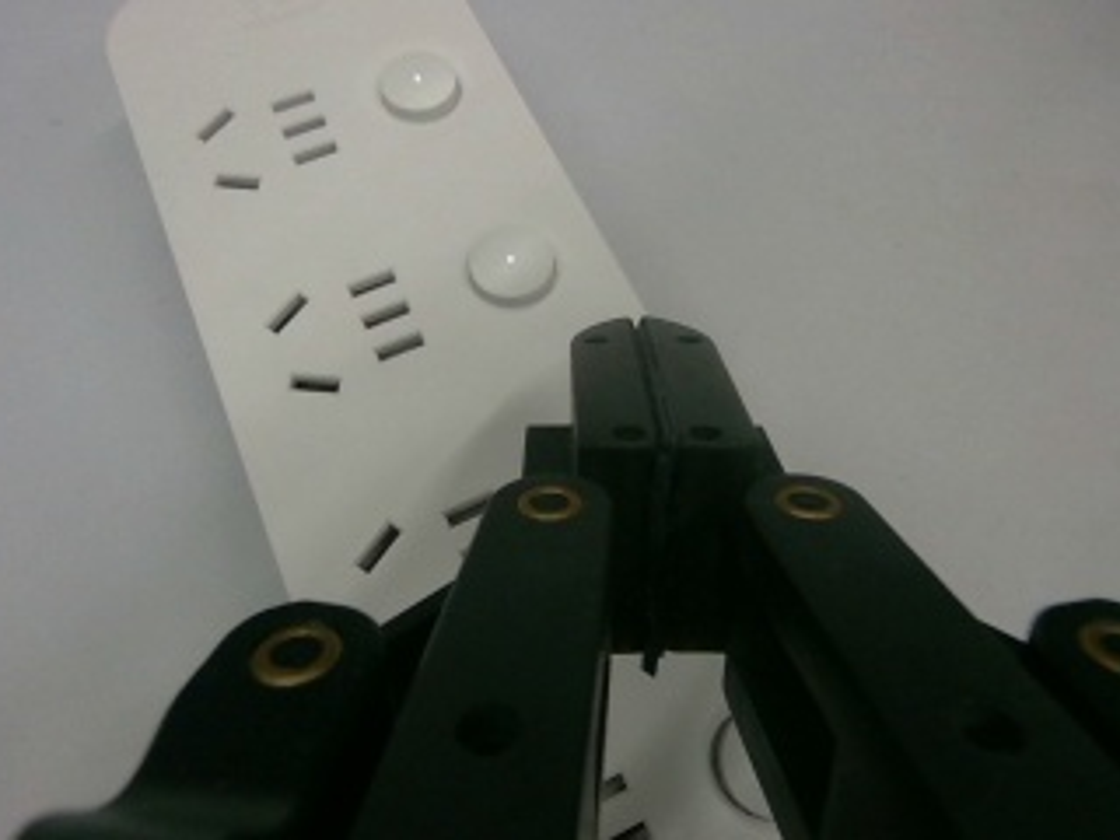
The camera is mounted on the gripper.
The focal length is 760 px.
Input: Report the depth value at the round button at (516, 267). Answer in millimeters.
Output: 127 mm
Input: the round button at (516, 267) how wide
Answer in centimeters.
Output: 1.4 cm
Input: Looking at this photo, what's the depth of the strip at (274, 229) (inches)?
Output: 5.1 in
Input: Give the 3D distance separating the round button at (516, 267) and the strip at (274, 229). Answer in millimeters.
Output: 42 mm
